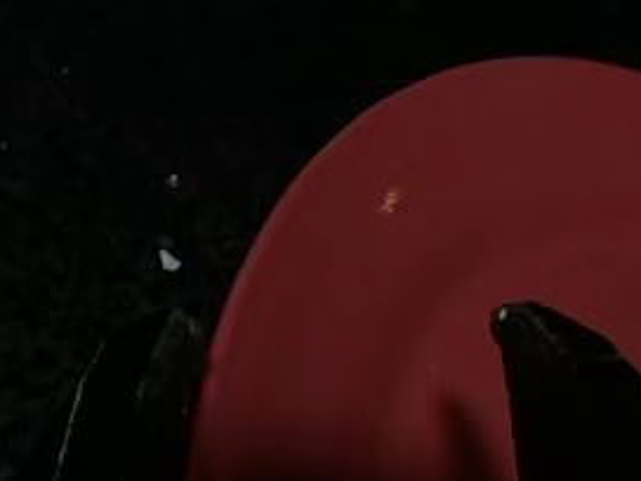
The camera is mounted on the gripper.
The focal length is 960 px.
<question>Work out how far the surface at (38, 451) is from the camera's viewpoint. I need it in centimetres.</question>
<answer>8.1 cm</answer>
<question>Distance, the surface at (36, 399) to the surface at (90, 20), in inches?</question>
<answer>3.2 in</answer>
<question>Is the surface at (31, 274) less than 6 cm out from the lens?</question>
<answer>nope</answer>
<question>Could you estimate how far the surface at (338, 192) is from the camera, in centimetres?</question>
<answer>16.3 cm</answer>
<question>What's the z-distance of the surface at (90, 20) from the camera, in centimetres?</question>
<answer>18.7 cm</answer>
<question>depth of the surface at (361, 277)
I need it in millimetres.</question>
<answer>156 mm</answer>
